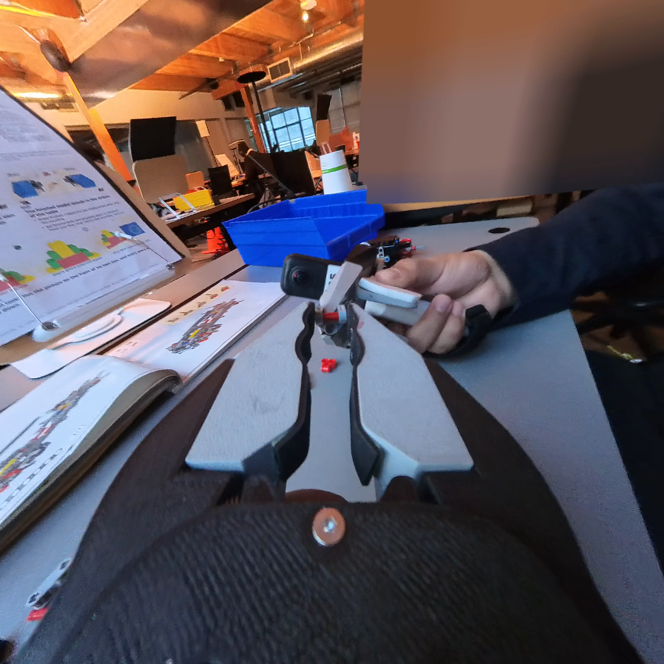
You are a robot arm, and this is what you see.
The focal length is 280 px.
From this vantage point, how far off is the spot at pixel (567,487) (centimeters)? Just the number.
15.7

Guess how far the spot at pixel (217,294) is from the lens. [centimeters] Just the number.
52.6

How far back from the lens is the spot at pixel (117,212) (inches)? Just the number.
18.7

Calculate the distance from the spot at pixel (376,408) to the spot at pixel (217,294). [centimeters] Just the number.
51.2

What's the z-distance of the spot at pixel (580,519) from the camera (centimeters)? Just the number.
14.4

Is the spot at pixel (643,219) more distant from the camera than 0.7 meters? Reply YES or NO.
NO

